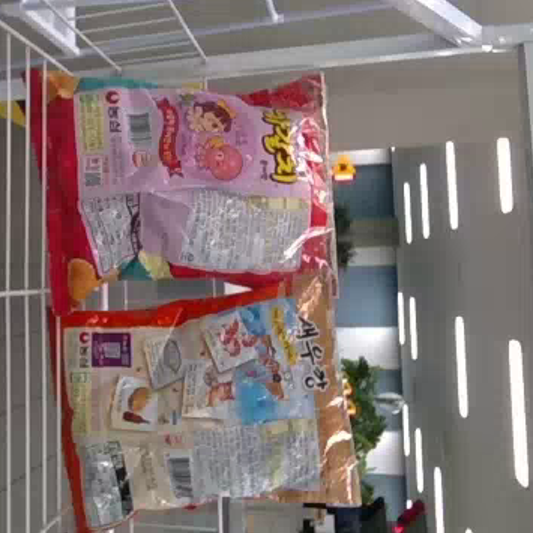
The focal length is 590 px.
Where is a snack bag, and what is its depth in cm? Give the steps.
Position in the image: (162, 430)
Endpoints: (64, 429), (341, 387)
Size in the image = √((341 − 64)² + (429 − 387)²) = 280 px
Real size ≈ 19.8 cm
Depth = focal length × real size / size in the image = 590 × 19.8 / 280 = 41.7 cm
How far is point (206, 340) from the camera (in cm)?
42.1
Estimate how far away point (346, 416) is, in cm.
42.2
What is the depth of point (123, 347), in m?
0.426
